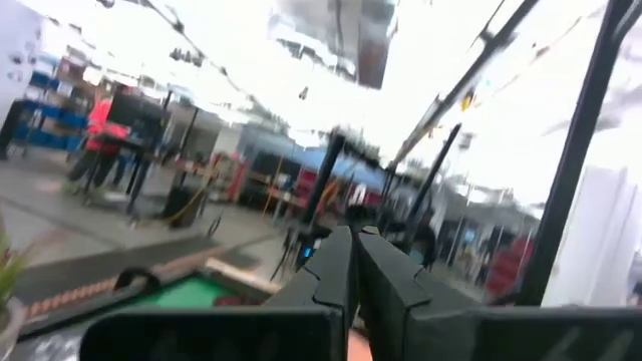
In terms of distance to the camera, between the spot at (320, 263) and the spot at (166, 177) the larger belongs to the spot at (166, 177).
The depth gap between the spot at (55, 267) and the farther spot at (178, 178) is 2.43m.
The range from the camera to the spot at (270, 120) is 5.16m.
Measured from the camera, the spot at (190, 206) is 4.52m away.
